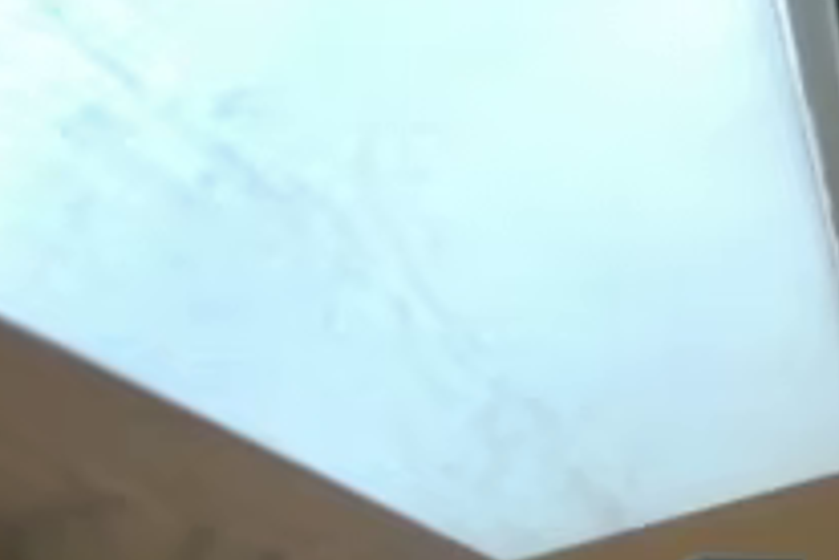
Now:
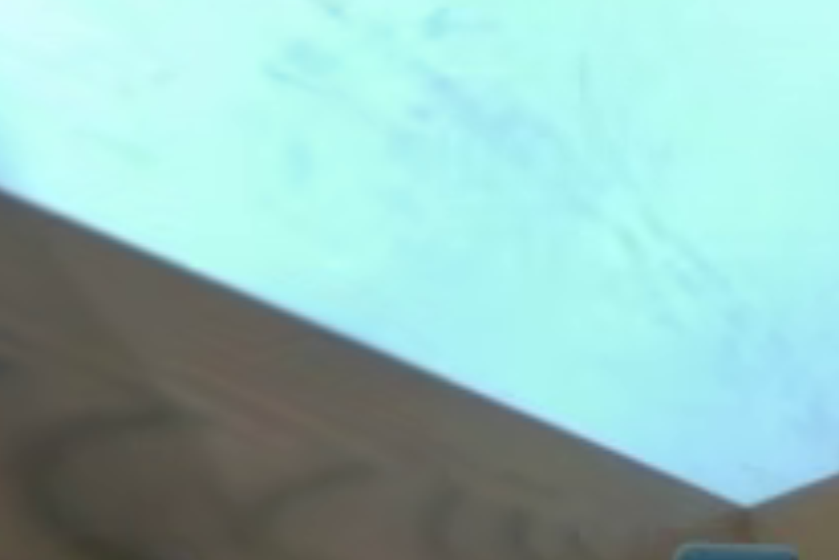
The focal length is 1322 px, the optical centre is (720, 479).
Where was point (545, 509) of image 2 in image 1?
[301, 553]
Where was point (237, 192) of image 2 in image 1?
[17, 232]
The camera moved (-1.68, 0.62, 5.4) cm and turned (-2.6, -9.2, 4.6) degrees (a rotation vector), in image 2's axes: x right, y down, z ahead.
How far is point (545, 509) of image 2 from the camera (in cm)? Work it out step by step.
Match in image 1: (301, 553)
Lens distortion: small
With the camera's turn undone = (301, 553) rotated by (2.6, 9.2, -4.6) degrees = (530, 515)
Shift in x = 530 - 545 = -15 px
Pixels from centre = 530 - 720 = -190 px
Depth = (focal length × move right - pixels from centre × move ahead) / shift = (1322 × (-1.68) - (-190) × 5.4) / (-15) = (-2220.96 - (-1026)) / (-15) = -1194.96 / (-15) = 79.7 cm
